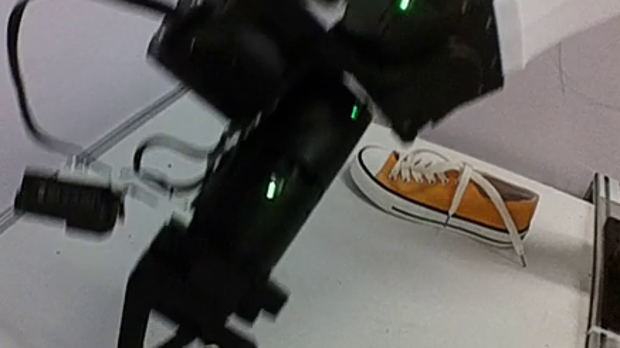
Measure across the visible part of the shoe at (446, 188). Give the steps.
Physical size ≈ 7.9 cm
Endpoints: (434, 222), (457, 162)
Size in the image = √((457 − 434)² + (222 − 162)²) = 64 px
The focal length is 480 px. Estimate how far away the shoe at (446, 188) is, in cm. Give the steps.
Depth = focal length × physical size / size in the image = 480 × 7.9 / 64 = 59.2 cm
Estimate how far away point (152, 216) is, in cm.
60.6
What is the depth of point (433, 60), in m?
0.200
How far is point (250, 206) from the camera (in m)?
0.231
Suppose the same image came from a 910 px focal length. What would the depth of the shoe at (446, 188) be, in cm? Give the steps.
Depth = focal length × physical size / size in the image = 910 × 7.9 / 64 = 112.3 cm
